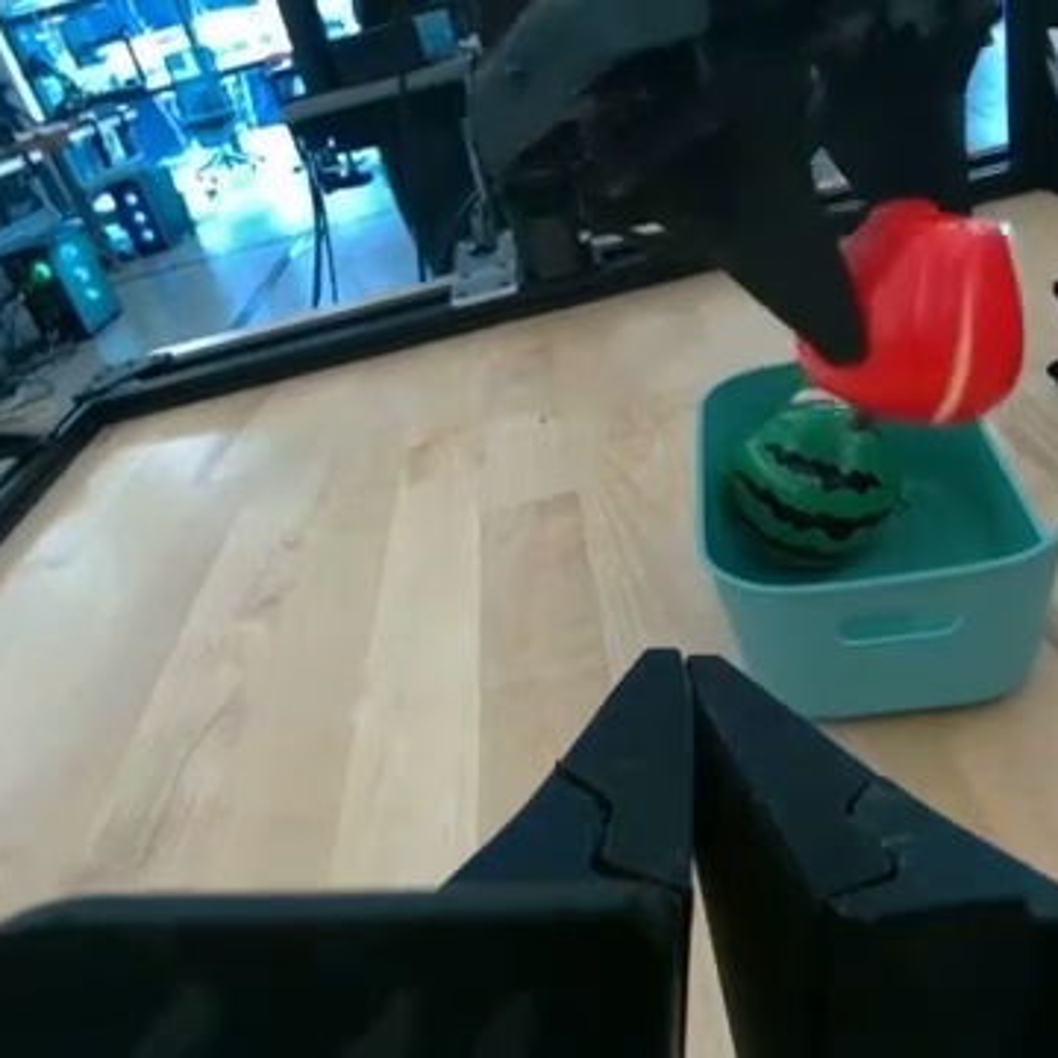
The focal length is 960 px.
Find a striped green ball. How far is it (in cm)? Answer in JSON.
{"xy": [812, 483], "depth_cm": 33.2}
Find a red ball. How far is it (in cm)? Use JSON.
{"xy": [930, 260], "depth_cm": 24.5}
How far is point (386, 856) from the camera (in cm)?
28.6
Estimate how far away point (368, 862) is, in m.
0.285
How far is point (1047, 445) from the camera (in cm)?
39.7
